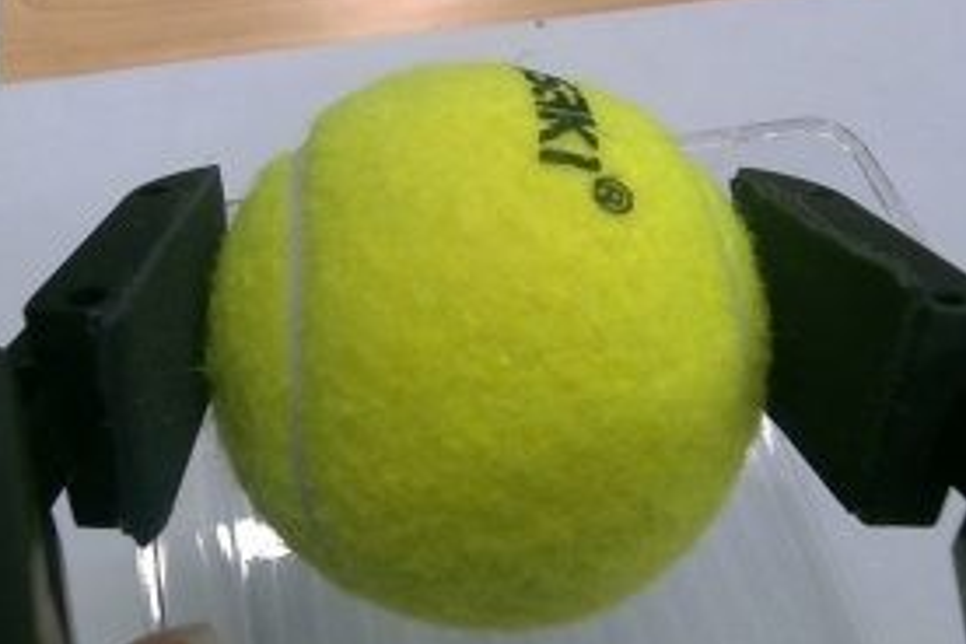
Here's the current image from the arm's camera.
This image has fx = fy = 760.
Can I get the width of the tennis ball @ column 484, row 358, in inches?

2.6 inches wide.

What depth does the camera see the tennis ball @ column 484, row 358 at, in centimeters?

7.5 centimeters or so.

